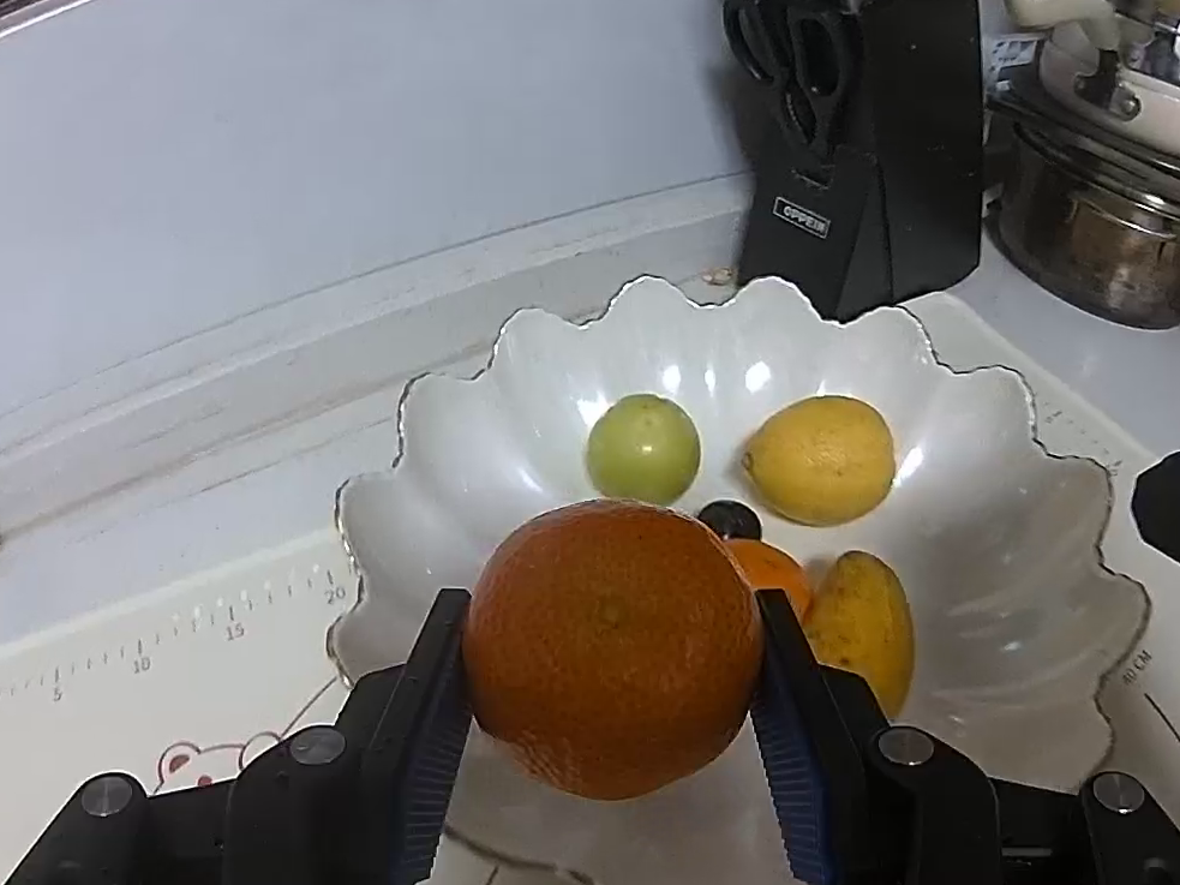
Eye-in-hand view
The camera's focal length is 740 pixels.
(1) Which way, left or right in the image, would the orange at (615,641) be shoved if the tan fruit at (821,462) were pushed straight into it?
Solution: left
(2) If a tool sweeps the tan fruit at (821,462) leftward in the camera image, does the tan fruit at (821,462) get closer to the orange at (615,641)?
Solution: yes
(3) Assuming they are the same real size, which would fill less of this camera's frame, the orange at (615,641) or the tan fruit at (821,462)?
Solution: the tan fruit
